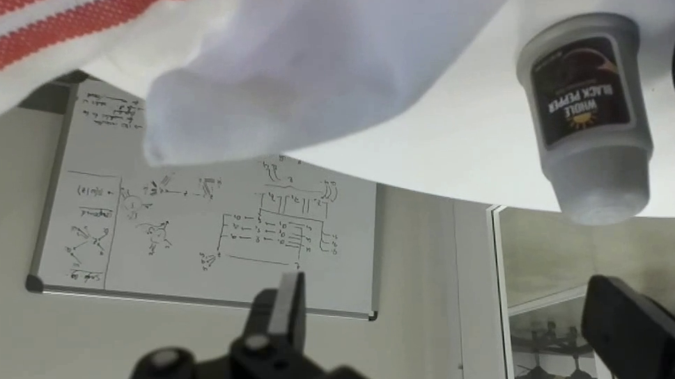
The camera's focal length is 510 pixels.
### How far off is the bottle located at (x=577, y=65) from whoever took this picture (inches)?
~7.4 in.

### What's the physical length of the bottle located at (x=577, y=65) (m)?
~0.079 m.

